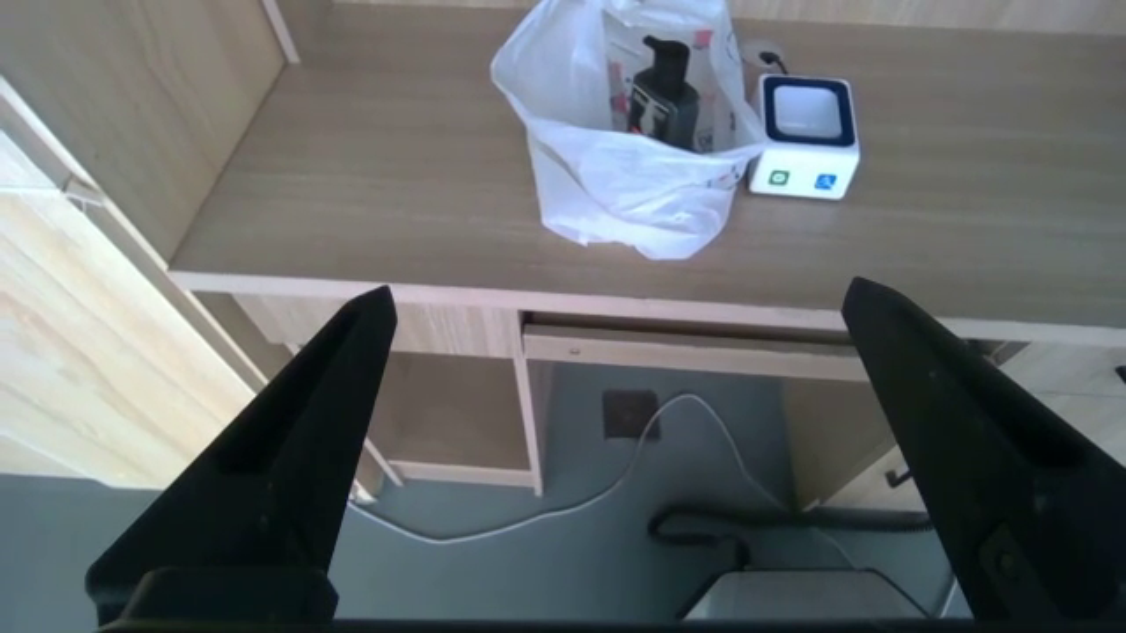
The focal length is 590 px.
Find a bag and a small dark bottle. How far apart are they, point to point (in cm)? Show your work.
Bag: at (636, 192), depth ≈ 48.0 cm
Small dark bottle: at (662, 99), depth ≈ 50.8 cm
Gap in the image plane ≈ 9.2 cm
Depth gap = 50.8 - 48.0 = 2.8 cm
Total distance = √(gap in the image plane² + depth gap²) = √(9.2² + 2.8²) = 9.6 cm
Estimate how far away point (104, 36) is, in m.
0.45
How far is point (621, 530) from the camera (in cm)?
106.7
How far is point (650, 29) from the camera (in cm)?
63.2
